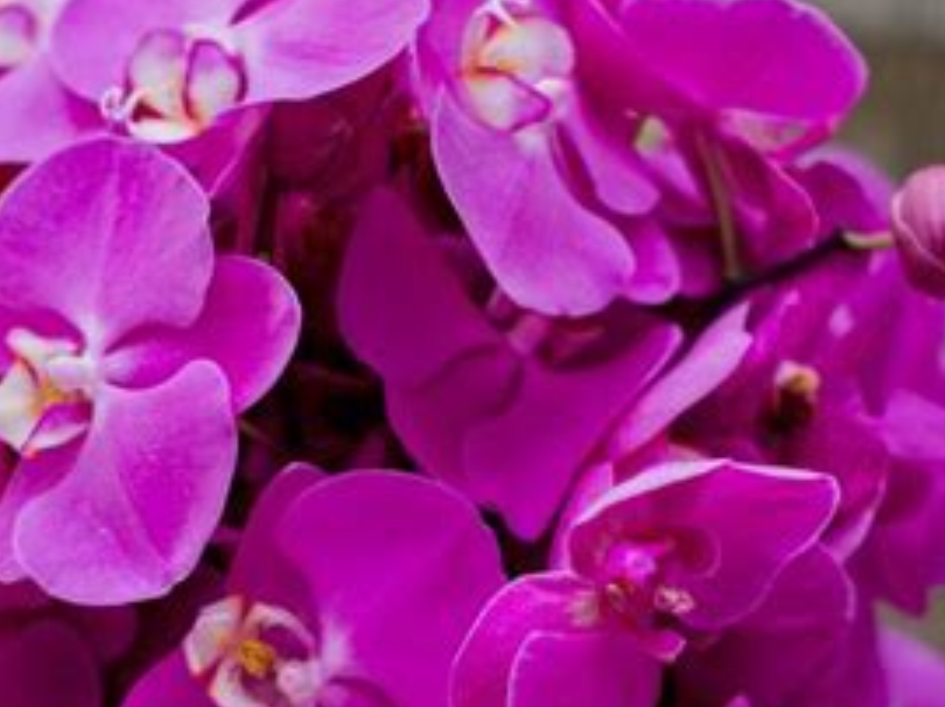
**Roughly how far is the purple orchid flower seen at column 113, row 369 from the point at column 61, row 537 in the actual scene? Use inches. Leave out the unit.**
1.5

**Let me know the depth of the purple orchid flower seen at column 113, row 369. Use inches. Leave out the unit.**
36.5

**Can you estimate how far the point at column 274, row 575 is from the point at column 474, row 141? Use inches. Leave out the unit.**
4.1

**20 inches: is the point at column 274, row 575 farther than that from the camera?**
yes

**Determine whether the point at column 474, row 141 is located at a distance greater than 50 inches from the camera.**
no

